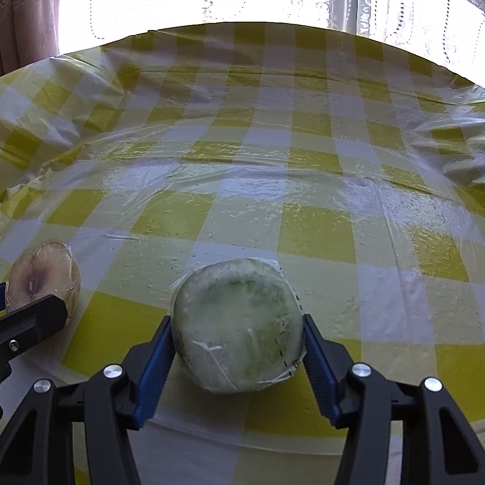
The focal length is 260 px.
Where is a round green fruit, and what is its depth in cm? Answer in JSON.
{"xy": [237, 330], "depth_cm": 10.1}
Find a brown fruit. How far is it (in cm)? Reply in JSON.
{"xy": [39, 275], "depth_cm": 12.2}
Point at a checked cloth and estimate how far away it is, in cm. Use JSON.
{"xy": [323, 171], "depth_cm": 24.0}
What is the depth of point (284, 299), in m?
0.11
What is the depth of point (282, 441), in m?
0.10
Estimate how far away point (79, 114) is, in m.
0.33
